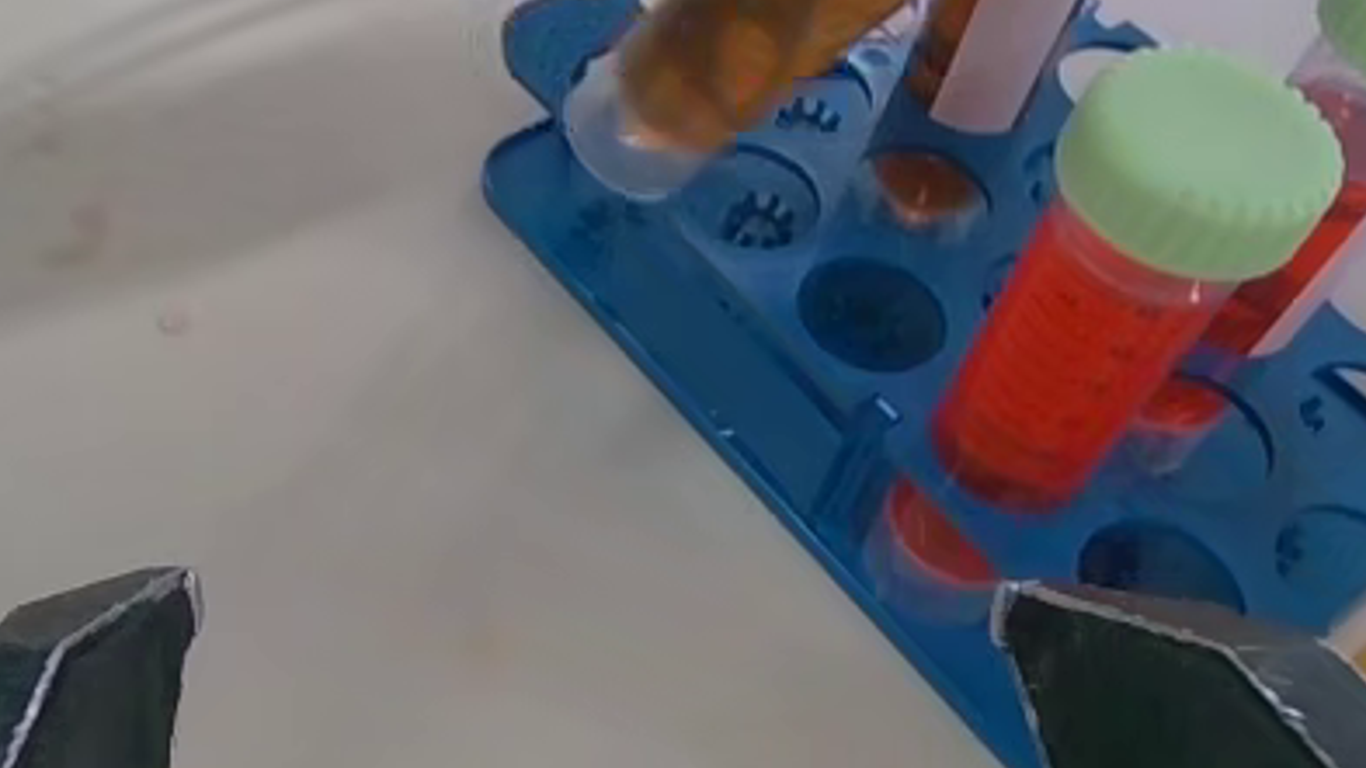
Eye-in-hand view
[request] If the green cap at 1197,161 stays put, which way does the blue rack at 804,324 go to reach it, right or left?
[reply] right
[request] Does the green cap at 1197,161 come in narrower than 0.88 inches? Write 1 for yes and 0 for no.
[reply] 0
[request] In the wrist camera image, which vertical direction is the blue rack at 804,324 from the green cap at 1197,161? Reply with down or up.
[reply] down
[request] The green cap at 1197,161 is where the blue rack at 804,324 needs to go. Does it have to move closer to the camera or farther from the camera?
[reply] closer
